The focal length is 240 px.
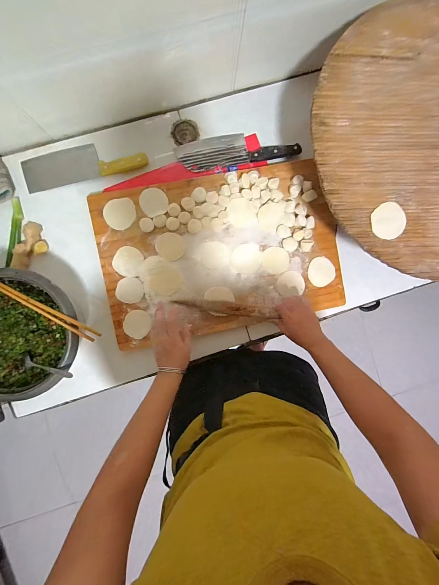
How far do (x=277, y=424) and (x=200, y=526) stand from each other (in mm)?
204

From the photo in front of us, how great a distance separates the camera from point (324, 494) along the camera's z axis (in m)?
0.23

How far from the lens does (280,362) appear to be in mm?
648

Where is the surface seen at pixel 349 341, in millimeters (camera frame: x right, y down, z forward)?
(696, 265, 1295)

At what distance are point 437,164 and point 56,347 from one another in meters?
0.85

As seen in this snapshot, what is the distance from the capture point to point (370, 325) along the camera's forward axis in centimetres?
136.7

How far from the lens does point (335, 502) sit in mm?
221

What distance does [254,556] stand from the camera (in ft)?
0.62

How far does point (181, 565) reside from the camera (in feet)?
0.62

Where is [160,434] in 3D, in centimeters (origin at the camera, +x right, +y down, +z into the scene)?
(-10.3, 24.7, 42.1)

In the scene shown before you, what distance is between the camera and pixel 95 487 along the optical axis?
33.0 cm

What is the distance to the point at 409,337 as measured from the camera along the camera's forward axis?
1.37m

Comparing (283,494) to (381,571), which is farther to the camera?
(283,494)

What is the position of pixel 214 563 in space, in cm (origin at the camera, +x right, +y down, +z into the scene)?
(-0.4, 21.1, 18.7)

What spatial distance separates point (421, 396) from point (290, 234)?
138.0 centimetres

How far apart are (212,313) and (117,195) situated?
0.36 m

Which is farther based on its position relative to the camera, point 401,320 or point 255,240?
point 401,320

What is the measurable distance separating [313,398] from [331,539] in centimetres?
42.0

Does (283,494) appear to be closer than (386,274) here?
Yes

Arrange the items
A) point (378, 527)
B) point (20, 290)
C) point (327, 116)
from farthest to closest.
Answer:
point (20, 290)
point (327, 116)
point (378, 527)

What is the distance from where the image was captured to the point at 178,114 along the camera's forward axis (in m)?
0.59

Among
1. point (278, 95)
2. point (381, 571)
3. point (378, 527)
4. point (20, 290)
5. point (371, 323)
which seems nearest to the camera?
point (381, 571)

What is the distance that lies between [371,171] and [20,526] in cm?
215.9
